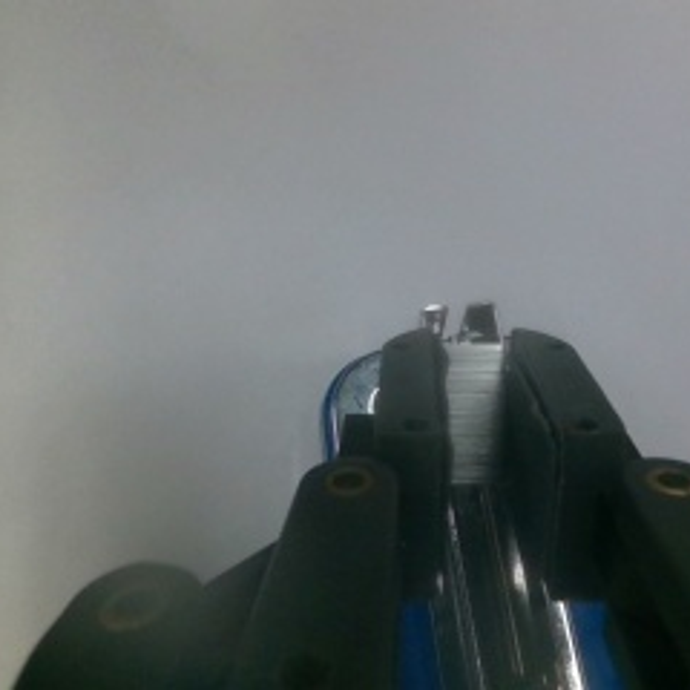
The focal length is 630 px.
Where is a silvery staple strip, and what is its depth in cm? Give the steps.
Pixel: (470, 403)
Edge pixels: (472, 343), (472, 484)
Size in pixels = 484 - 343 = 141 px
Physical size ~ 2.2 cm
Distance from the camera = focal length * physical size / size in pixels = 630 * 2.2 / 141 = 9.8 cm
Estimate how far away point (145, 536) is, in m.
0.136
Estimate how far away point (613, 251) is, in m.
0.173
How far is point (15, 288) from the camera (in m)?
0.162
